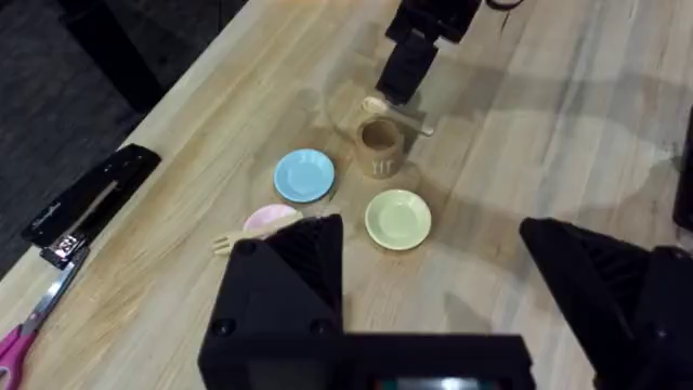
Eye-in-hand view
From the lens, the black stapler at pixel (93, 206) is about 49.2cm away.
From the lens, the spot at pixel (226, 124) is about 57.3cm away.
From the lens, the spot at pixel (645, 181) is about 49.3cm away.
From the lens, the spot at pixel (177, 215) is about 51.1cm away.
From the lens, the spot at pixel (265, 77) is about 60.9cm away.
From the lens, the spot at pixel (38, 274) is about 48.5cm away.
